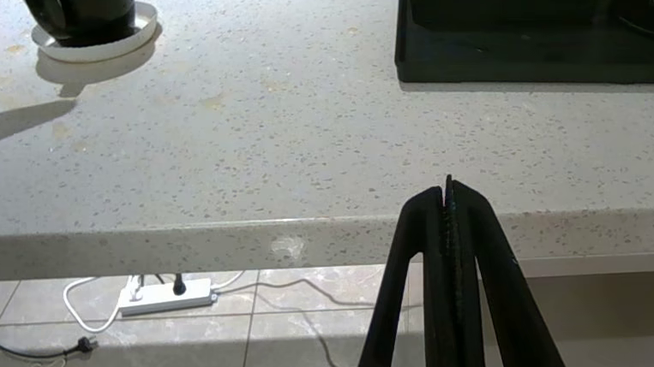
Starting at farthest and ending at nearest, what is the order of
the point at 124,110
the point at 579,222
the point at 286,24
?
the point at 286,24, the point at 124,110, the point at 579,222

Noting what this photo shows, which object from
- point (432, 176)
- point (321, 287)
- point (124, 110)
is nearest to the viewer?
point (432, 176)

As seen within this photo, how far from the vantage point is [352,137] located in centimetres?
37.2

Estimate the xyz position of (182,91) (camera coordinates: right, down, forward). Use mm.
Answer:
(-107, -68, 438)

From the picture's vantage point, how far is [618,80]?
0.39 metres

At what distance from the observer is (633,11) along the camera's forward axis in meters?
0.44

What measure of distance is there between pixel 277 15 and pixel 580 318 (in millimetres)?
515

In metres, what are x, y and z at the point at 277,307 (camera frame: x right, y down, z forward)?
(-0.124, 0.315, 1.404)

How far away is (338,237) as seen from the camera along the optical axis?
312 mm

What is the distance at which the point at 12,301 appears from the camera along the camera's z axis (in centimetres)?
150.6

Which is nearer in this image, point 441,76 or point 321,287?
point 441,76

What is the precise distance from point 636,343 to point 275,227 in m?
0.56

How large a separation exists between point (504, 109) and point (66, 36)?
0.35 m

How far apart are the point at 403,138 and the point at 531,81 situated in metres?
0.12

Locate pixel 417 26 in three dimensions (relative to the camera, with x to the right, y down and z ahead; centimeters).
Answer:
(8.0, -13.6, 48.3)

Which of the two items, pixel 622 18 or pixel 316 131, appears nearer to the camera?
pixel 316 131

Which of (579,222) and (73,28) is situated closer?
(579,222)

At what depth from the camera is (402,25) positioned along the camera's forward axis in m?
0.46

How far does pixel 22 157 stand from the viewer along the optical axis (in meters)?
0.39

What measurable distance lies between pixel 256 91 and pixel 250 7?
0.16 m

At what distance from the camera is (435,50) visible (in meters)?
0.45

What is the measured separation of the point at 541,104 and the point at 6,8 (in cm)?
51.6

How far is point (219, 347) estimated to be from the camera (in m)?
1.34
